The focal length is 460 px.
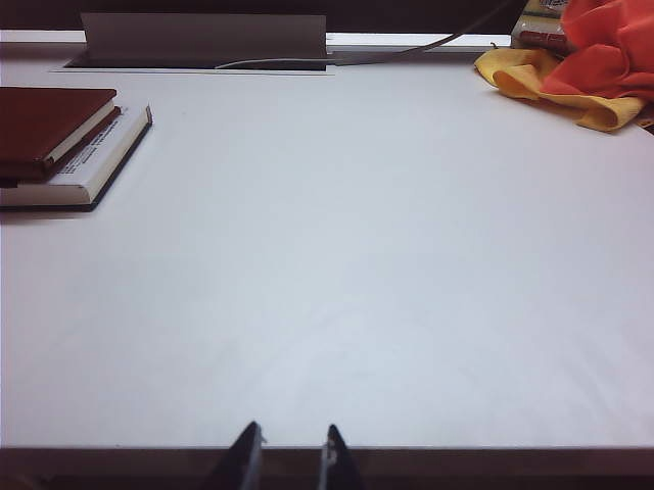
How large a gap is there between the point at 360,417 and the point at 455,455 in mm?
46

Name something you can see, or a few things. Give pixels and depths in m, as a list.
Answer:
- orange-yellow cloth (572, 62): 0.555 m

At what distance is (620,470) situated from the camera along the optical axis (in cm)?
21.5

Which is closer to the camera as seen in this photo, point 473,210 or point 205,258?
point 205,258

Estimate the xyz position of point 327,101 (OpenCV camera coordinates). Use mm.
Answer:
(-7, -170, 556)

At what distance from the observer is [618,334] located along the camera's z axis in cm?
26.7

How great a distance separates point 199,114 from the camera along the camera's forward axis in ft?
1.705

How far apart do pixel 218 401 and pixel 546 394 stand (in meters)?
0.163

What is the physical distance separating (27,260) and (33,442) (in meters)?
0.148

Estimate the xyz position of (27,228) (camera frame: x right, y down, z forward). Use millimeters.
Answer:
(-226, -11, 345)

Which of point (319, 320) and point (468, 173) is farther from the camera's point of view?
point (468, 173)

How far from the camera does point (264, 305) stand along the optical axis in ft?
0.928

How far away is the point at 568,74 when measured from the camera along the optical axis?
0.553 metres

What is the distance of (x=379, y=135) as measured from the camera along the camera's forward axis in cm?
48.2

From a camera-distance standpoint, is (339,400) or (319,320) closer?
(339,400)

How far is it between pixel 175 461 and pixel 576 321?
230 mm

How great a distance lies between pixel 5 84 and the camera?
1.955ft

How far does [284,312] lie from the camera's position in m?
0.278
